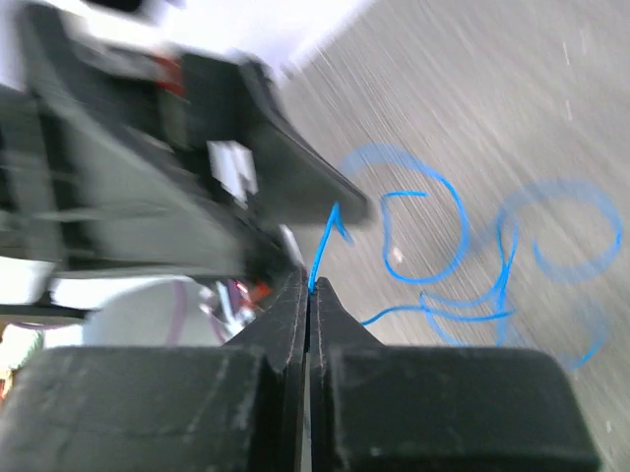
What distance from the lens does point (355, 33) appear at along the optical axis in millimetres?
471

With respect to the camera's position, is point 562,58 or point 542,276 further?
point 562,58

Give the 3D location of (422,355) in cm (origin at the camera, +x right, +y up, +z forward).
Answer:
(1.0, -1.1, 3.4)

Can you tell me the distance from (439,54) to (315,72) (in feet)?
0.537

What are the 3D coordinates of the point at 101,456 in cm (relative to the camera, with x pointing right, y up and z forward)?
(-1.6, -1.7, 2.9)

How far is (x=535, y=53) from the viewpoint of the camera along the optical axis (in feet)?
1.113

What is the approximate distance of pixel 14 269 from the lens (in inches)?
14.46

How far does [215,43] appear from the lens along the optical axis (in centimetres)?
54.9

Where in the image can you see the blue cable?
[321, 245]

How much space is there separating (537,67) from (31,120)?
1.221ft

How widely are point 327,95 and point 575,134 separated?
27.1 cm

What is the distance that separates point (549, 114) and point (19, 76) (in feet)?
1.166

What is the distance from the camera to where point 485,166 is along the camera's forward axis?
339 millimetres

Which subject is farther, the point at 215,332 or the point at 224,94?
the point at 215,332

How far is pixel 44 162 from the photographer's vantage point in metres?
0.137

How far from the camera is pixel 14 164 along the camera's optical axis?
138 mm

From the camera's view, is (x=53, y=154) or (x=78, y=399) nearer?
(x=78, y=399)

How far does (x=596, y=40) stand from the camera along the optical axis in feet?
1.029
